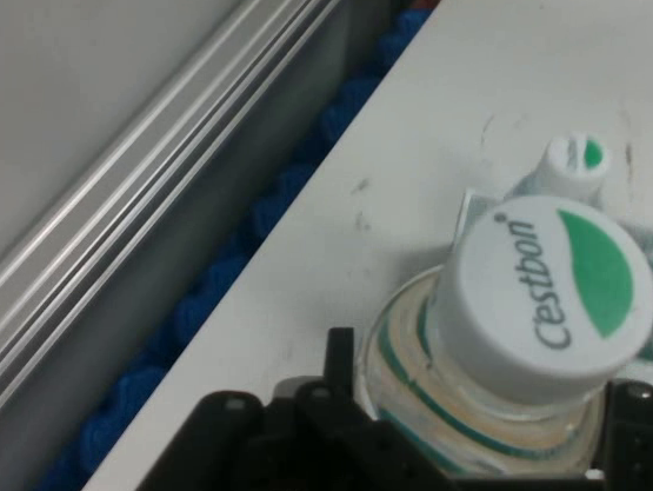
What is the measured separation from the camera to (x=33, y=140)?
55.2 cm

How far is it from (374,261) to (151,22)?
0.287 meters

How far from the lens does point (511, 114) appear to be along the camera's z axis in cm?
60.7

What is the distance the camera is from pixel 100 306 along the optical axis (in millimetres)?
632

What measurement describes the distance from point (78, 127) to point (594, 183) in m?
0.417

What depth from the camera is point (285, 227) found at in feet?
1.829

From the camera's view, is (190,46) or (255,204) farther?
(255,204)

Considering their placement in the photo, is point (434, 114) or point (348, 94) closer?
point (434, 114)

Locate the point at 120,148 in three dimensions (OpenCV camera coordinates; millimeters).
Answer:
(-183, -86, 633)

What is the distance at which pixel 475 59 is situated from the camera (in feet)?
2.106

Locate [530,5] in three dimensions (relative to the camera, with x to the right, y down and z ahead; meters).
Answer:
(0.192, -0.227, 0.674)

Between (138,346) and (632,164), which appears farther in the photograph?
(138,346)

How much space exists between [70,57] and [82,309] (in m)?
0.204

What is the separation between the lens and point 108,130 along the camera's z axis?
2.054 feet

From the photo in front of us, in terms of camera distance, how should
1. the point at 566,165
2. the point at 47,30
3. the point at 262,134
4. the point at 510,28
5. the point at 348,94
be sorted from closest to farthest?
the point at 566,165
the point at 47,30
the point at 510,28
the point at 262,134
the point at 348,94

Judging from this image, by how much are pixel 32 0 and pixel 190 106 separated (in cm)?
18.1

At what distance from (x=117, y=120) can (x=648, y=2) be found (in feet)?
1.647

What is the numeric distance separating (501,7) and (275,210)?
1.002ft

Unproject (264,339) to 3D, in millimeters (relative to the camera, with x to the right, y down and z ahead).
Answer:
(-45, 68, 511)

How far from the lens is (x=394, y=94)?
62.4 cm

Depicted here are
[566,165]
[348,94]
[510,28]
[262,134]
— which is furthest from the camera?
[348,94]

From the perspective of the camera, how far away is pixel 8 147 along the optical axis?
0.534 m

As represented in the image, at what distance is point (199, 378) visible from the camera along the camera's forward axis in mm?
498
